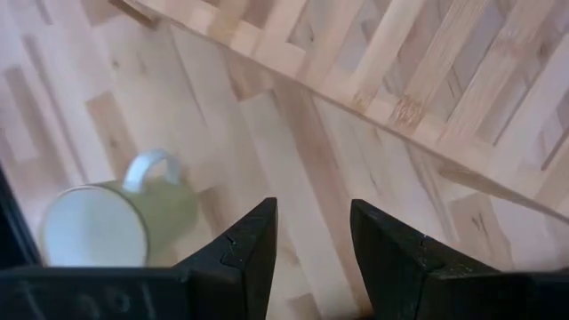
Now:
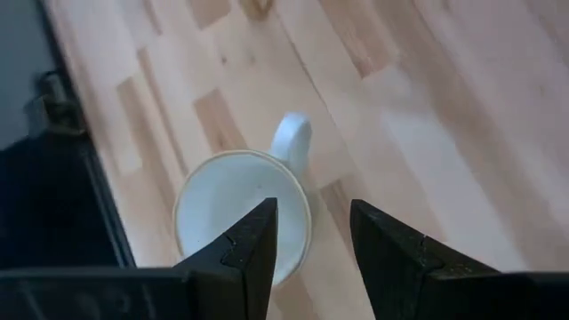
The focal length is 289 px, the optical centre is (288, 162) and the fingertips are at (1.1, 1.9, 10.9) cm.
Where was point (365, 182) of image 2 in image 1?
[234, 193]
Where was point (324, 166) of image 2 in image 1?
[202, 175]
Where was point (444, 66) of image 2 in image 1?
[305, 101]
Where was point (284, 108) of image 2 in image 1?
[171, 120]
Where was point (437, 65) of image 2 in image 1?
[300, 99]
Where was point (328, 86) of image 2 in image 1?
[209, 104]
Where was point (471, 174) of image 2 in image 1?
[313, 192]
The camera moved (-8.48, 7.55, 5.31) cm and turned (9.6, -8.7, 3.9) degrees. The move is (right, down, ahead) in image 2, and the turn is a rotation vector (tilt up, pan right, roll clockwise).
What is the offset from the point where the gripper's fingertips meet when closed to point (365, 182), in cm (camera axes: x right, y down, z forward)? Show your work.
In image 1: (234, 193)
Lens distortion: small
Without the rotation = (234, 193) rotated by (-9.6, 8.7, -3.9) degrees = (281, 245)
Parallax in x = 281 - 365 = -84 px
Pixels from centre = 281 - 288 = -7 px
Depth = (focal length * move right - pixels from centre * move ahead) / parallax = (289 * (-8.48) - (-7) * 5.31) / (-84) = (-2450.72 - (-37.17)) / (-84) = -2413.55 / (-84) = 28.7 cm
Right of the camera = (x - centre x) * depth / focal length = (365 - 288) * 28.7 / 289 = 7.6 cm
Down from the camera = (y - centre y) * depth / focal length = (182 - 162) * 28.7 / 289 = 2.0 cm
From the fingertips = (right, down, depth) - fingertips = (7.6, 2.0, 28.7) - (1.1, 1.9, 10.9) = (6.5, 0.1, 17.8) cm
Between the fingers? no
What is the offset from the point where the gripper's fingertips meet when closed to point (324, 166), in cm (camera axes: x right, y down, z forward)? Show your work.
In image 1: (202, 175)
Lens distortion: small
Without the rotation = (202, 175) rotated by (-9.6, 8.7, -3.9) degrees = (249, 228)
Parallax in x = 249 - 324 = -75 px
Pixels from centre = 249 - 288 = -39 px
Depth = (focal length * move right - pixels from centre * move ahead) / parallax = (289 * (-8.48) - (-39) * 5.31) / (-75) = (-2450.72 - (-207.09)) / (-75) = -2243.63 / (-75) = 29.9 cm
Right of the camera = (x - centre x) * depth / focal length = (324 - 288) * 29.9 / 289 = 3.7 cm
Down from the camera = (y - centre y) * depth / focal length = (166 - 162) * 29.9 / 289 = 0.4 cm
From the fingertips = (right, down, depth) - fingertips = (3.7, 0.4, 29.9) - (1.1, 1.9, 10.9) = (2.6, -1.5, 19.0) cm
Between the fingers? no
